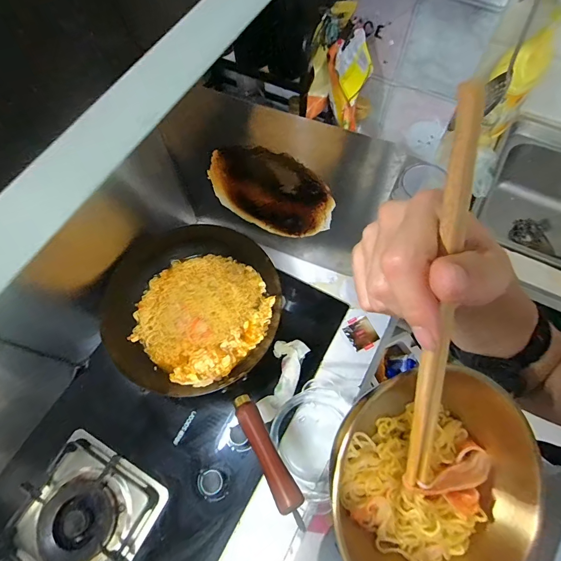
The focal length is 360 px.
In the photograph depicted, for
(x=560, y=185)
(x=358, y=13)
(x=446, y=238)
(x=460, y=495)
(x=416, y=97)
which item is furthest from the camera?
(x=560, y=185)

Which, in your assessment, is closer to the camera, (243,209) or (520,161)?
(243,209)

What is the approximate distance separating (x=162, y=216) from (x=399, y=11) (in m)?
0.628

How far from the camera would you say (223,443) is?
668mm

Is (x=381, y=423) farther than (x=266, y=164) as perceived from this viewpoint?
No

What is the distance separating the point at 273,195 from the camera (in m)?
0.670

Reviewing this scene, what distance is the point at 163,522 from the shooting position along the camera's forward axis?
0.627 meters

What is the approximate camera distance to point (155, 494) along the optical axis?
0.622 metres

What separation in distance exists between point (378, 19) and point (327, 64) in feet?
0.431

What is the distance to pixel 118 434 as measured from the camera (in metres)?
0.700

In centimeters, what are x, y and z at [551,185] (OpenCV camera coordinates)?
(81.8, -28.6, 108.3)

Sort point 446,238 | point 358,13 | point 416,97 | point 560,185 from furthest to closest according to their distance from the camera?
point 560,185 > point 416,97 > point 358,13 > point 446,238

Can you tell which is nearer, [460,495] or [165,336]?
[460,495]

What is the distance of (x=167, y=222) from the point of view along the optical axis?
2.892 feet

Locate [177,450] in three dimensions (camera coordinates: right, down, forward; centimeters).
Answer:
(-19.3, 32.0, 67.4)

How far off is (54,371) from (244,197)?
53.9cm

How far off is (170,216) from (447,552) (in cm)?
82.2

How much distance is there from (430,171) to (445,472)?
0.659 metres

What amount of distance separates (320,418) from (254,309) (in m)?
0.244

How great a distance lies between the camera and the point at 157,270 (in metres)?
0.725

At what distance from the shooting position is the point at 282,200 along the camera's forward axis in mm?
672

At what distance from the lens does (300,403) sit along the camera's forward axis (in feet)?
2.286

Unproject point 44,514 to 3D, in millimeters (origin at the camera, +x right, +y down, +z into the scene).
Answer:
(-403, 399, 614)
